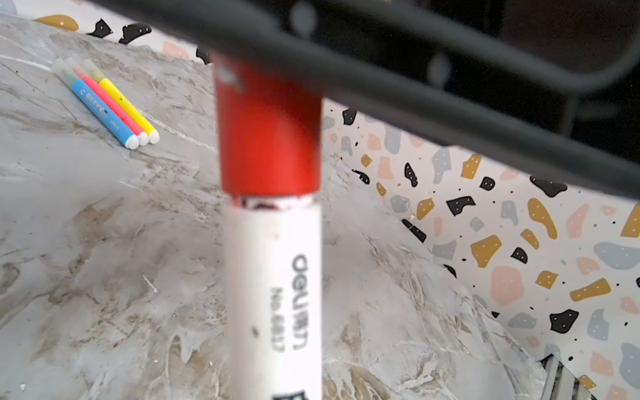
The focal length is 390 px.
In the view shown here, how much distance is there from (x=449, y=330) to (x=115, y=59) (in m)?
0.554

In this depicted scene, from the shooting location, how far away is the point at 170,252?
13.00 inches

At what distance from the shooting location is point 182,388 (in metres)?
0.244

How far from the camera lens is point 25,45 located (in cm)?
44.0

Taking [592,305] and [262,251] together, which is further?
[592,305]

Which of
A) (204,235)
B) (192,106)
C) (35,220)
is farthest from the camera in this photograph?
(192,106)

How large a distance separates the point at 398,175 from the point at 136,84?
47.0 centimetres

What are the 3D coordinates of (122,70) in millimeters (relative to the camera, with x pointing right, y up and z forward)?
(-263, 156, 527)

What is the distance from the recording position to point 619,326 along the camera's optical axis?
1.974 ft

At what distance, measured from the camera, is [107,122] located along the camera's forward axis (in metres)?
0.408

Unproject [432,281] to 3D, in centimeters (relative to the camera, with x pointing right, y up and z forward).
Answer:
(16.4, -11.6, 58.9)

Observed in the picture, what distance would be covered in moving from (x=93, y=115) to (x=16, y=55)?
0.103m

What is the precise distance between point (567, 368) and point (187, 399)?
631mm

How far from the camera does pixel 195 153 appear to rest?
47.6cm

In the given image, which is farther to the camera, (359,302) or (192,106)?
(192,106)

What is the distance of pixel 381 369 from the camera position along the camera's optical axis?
374 millimetres

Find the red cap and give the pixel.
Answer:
(270, 132)

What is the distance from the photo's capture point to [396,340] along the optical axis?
0.426m
